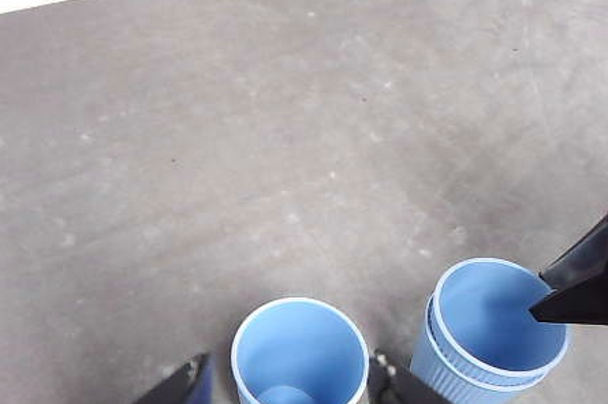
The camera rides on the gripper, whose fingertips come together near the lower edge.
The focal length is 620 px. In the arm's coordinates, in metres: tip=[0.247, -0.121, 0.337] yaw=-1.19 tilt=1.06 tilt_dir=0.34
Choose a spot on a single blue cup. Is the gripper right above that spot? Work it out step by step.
Single blue cup: pixel (298, 376)
Where the gripper would land: below the picture
Offset right in the picture ~ 0.028 m
Offset up in the picture ~ 0.166 m
Picture right, in the arm's axes = (cos(yaw), sin(yaw)) = (cos(-1.19), sin(-1.19)) = (0.372, -0.928)
Picture up, in the arm's axes = (-sin(yaw), cos(yaw)) = (0.928, 0.372)
Move = offset right * picture right + offset up * picture up = 0.028 * (0.372, -0.928) + 0.166 * (0.928, 0.372) = (0.164, 0.036) m
New position = tip + move = (0.247, -0.121) + (0.164, 0.036) = (0.411, -0.085) m
Distance to move = sqrt(0.164**2 + 0.036**2) = 0.168 m
Lined up (within 0.02 m)? 0.168 >= 0.02, so no
